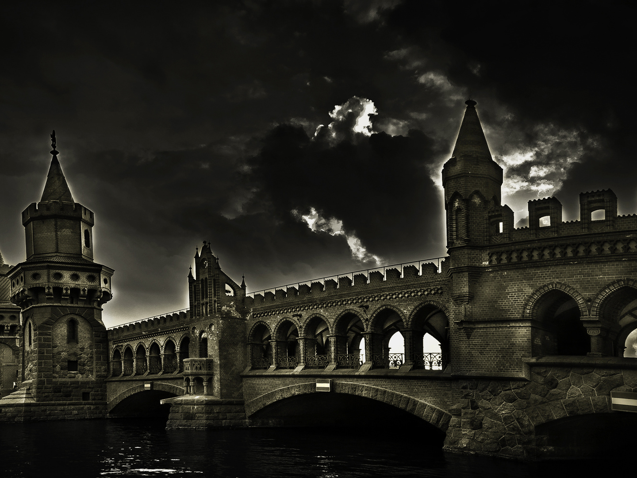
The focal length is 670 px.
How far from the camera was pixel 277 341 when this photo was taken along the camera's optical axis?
1321 inches

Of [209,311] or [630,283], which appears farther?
[209,311]

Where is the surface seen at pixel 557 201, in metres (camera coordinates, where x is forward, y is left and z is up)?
(21.84, -7.85, 1.23)

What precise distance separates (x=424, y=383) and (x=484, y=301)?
14.4 ft

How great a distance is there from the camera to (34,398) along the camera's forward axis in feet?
144

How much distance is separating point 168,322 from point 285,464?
21.5 meters

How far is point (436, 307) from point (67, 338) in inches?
1175

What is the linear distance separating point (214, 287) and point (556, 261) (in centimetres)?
1956

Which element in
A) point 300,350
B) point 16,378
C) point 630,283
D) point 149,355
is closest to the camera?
point 630,283

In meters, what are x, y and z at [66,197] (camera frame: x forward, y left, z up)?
(48.21, 18.24, 2.99)

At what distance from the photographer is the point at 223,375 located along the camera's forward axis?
33.9m

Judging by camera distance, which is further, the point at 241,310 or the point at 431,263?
the point at 241,310

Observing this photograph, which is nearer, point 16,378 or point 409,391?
point 409,391

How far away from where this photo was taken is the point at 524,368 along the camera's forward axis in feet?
69.8

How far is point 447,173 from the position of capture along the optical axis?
2455 centimetres

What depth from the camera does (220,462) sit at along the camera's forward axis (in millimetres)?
23099

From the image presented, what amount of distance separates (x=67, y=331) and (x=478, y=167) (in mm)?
33612

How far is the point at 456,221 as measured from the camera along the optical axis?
2383 cm

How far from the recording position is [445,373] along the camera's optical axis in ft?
80.3

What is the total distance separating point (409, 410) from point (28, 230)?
113 ft

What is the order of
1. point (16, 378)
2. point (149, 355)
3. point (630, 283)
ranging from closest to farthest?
point (630, 283), point (149, 355), point (16, 378)

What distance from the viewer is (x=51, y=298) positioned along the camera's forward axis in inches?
1806

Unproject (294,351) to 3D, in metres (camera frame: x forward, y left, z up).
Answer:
(37.07, 1.34, -6.25)
